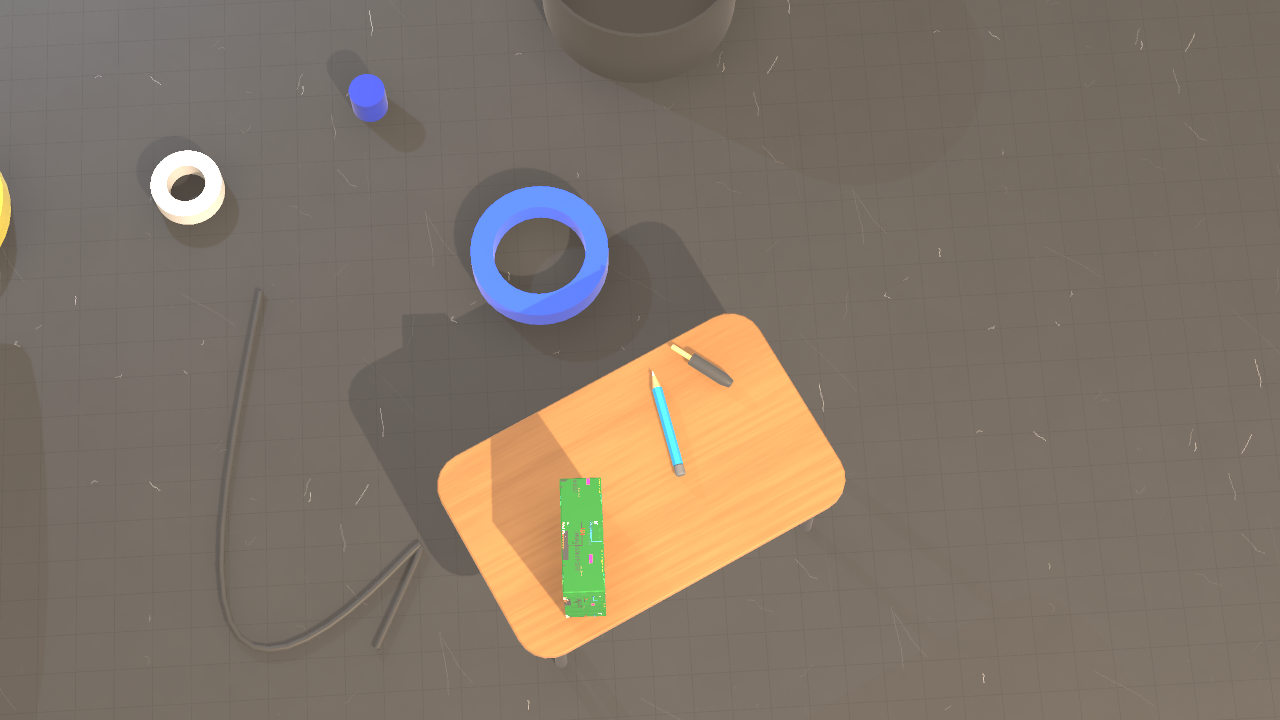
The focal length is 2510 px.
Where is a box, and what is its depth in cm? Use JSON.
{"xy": [582, 547], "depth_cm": 179.5}
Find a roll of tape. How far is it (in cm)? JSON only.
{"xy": [527, 209], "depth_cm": 206.5}
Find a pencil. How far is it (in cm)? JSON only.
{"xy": [667, 427], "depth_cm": 190.1}
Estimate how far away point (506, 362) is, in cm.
204.6
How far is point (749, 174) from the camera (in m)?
2.098
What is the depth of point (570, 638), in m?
1.857
